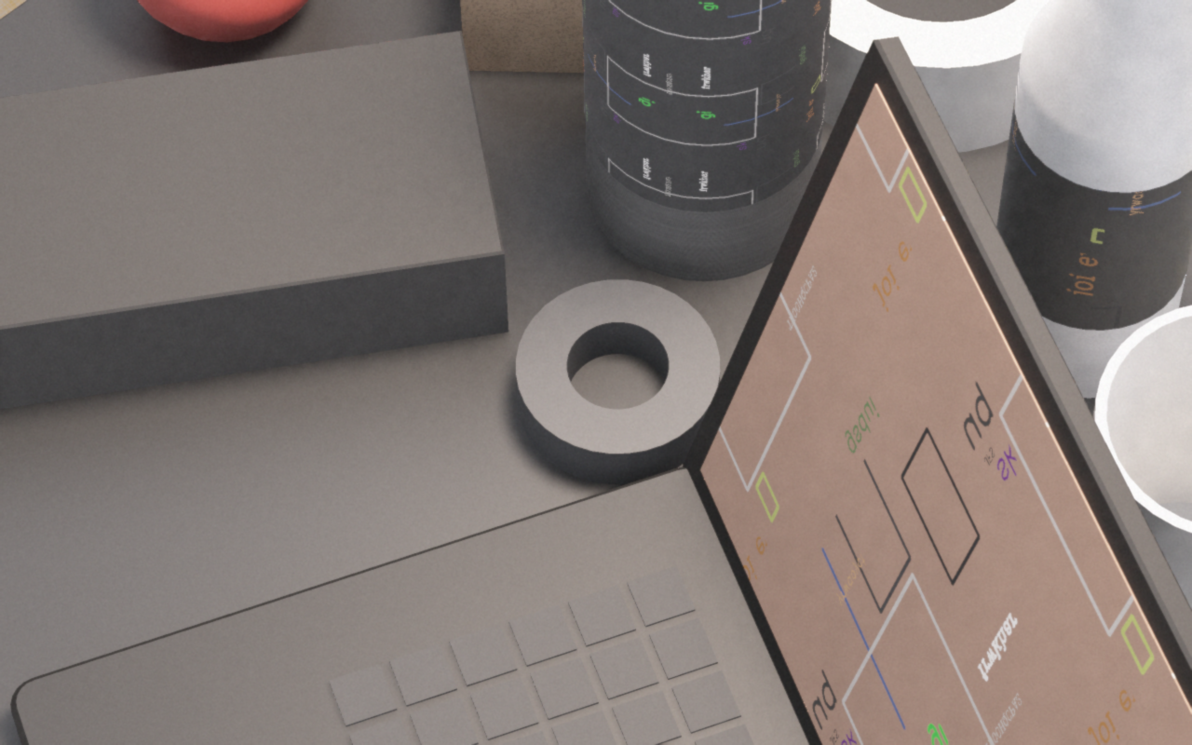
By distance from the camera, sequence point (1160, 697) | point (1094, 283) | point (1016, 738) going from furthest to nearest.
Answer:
1. point (1094, 283)
2. point (1016, 738)
3. point (1160, 697)

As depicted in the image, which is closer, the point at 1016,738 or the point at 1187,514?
the point at 1016,738

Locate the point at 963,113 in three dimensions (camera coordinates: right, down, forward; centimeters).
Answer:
(11.9, -8.4, 125.4)

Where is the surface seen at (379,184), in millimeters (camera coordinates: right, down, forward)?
(-68, -59, 1212)

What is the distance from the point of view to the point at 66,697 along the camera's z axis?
3.801ft

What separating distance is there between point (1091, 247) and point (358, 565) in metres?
0.244

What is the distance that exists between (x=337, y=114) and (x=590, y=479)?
0.463 feet

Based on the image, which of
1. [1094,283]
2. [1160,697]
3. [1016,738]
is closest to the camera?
[1160,697]

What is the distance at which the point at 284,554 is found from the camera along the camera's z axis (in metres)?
1.197

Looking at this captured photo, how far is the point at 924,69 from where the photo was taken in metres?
1.234

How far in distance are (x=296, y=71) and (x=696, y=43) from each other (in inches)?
6.20

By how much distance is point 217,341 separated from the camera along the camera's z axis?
1.213m

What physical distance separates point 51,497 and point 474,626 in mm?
143

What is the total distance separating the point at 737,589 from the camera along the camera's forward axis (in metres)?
1.175

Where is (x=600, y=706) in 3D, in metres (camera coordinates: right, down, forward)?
(0.001, 0.099, 1.155)

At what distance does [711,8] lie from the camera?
44.25 inches

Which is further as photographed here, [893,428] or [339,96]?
[339,96]

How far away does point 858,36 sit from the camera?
4.064ft

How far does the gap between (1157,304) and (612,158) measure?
0.175 metres

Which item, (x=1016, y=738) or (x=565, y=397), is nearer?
(x=1016, y=738)

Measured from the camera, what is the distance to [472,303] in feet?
4.001

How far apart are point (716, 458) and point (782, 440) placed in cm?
4.8

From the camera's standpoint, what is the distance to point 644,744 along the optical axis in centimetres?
114.7
